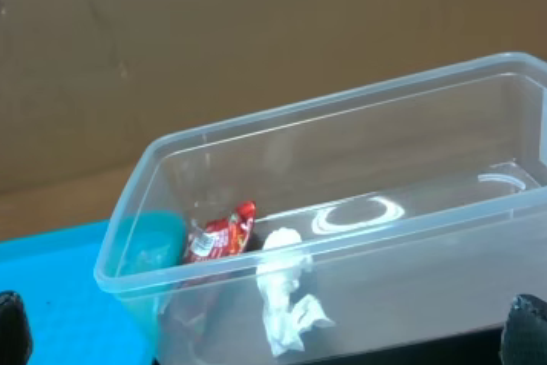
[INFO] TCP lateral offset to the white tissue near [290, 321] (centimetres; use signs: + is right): +1.5
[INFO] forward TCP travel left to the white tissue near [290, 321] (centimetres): 14.6
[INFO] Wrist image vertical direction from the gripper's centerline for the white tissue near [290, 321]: down
